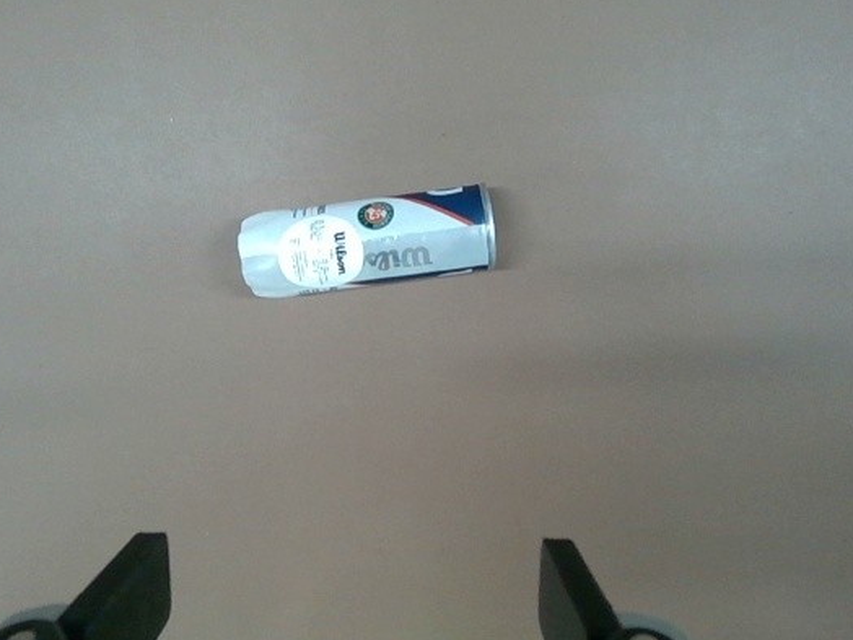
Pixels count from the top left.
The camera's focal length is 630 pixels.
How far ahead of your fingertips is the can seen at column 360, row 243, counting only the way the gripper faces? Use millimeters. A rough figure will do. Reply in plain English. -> It's 361 mm.
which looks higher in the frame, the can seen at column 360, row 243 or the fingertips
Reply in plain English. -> In the frame, the can seen at column 360, row 243 appears higher than the fingertips.
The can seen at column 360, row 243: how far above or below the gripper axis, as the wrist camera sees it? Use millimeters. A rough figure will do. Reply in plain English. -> It's 106 mm up.
